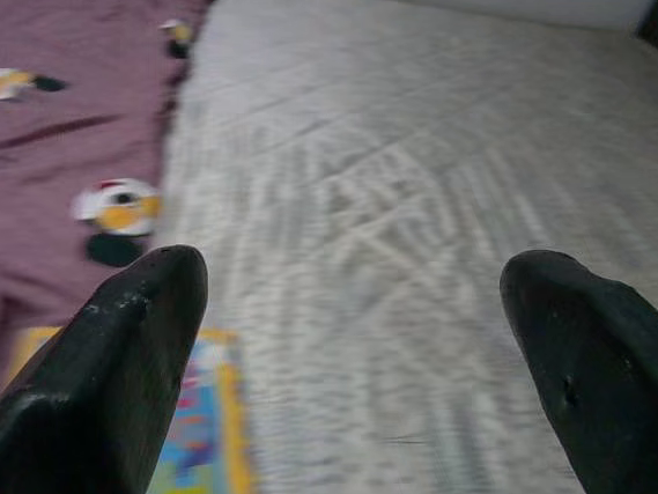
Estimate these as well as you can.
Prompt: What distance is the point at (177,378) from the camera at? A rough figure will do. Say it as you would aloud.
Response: Three inches.

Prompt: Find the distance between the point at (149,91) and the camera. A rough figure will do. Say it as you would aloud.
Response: Twenty-seven inches.

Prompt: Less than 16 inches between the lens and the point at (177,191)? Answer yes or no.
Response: No.

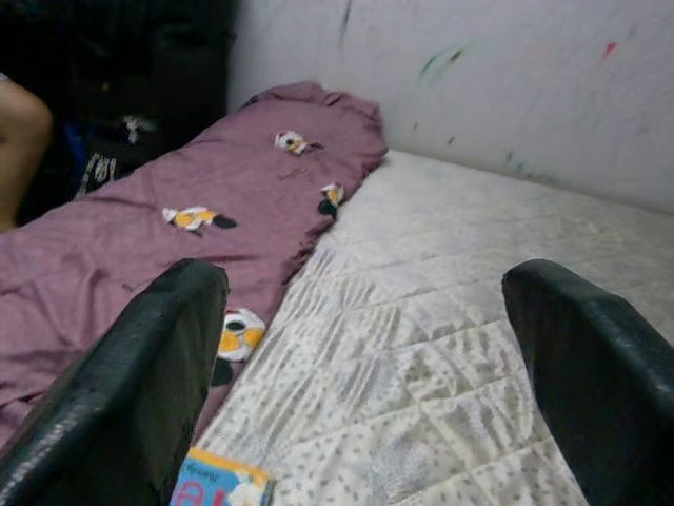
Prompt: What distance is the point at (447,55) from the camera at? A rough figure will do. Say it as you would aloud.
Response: Forty-nine inches.

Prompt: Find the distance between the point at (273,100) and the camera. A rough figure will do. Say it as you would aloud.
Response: Fifty-two inches.

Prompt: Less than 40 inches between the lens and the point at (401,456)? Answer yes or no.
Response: Yes.

